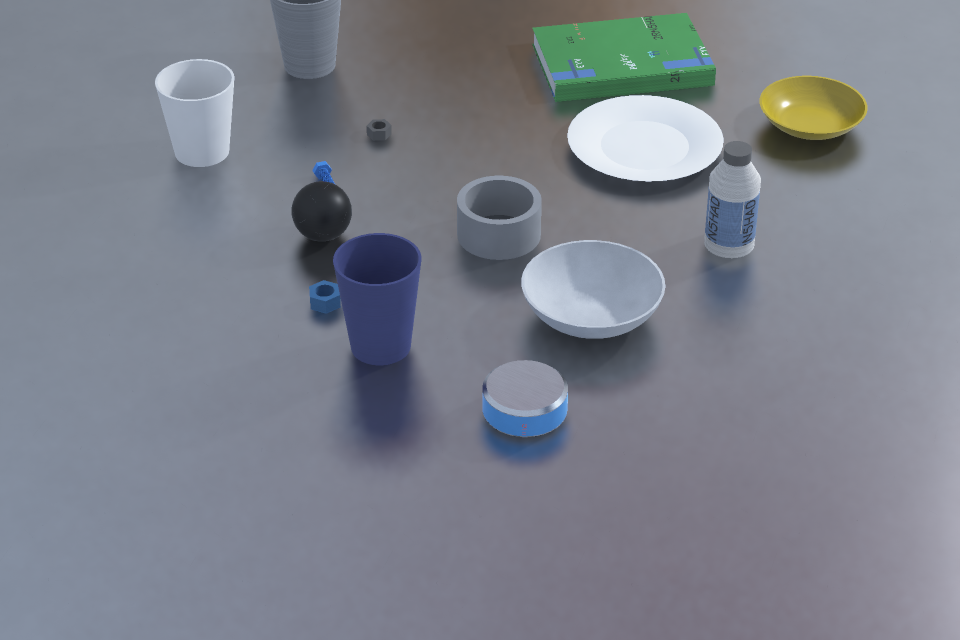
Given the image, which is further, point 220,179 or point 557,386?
point 220,179

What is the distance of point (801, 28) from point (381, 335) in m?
0.85

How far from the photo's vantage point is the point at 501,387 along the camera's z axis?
2009mm

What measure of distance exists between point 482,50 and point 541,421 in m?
0.74

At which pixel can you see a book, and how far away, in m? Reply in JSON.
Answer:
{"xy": [623, 57], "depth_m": 2.517}

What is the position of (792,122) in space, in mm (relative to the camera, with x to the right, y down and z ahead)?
(375, -237, 2439)

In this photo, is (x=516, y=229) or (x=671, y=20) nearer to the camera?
(x=516, y=229)

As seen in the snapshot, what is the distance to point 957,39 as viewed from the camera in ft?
8.52

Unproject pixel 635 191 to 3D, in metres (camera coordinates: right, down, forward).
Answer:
(0.178, -0.148, 2.334)

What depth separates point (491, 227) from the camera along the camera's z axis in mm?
2205

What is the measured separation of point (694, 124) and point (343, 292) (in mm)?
586

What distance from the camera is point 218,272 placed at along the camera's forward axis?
7.263 ft

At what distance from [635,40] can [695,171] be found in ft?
0.92

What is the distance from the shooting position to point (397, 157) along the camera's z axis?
238.8 centimetres

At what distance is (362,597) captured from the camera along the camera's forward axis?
1834 millimetres

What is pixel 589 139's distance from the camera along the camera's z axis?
7.874 ft

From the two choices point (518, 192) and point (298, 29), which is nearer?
point (518, 192)

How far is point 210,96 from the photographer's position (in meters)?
2.39
